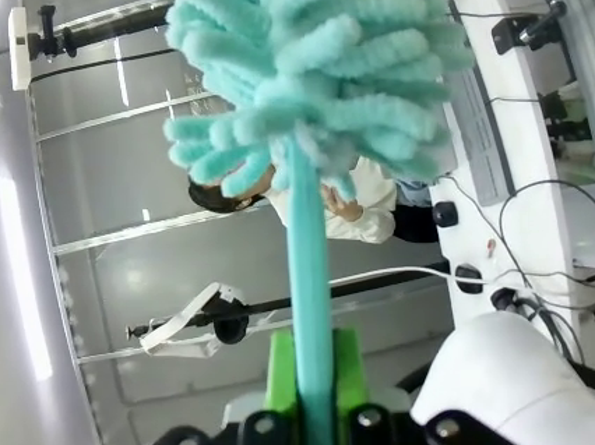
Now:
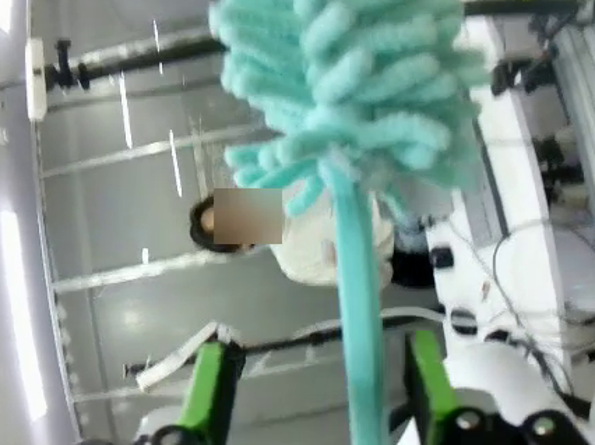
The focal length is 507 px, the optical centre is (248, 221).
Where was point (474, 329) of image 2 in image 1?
[479, 287]
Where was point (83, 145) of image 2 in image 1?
[78, 107]
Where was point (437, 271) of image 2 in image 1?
[441, 227]
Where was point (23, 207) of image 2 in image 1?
[20, 173]
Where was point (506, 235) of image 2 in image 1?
[512, 193]
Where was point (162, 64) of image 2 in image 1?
[156, 27]
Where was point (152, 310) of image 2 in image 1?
[154, 269]
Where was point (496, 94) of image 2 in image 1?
[500, 50]
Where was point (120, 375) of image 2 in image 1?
[124, 336]
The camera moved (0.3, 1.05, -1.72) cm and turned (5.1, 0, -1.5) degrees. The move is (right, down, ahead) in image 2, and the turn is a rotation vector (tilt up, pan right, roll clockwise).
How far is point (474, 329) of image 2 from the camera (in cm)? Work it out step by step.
Match in image 1: (479, 287)
Lens distortion: too large to triangulate
Depth ≈ 100.2 cm
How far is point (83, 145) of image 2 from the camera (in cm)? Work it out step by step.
Match in image 1: (78, 107)
Lens distortion: too large to triangulate
Depth ≈ 255.8 cm
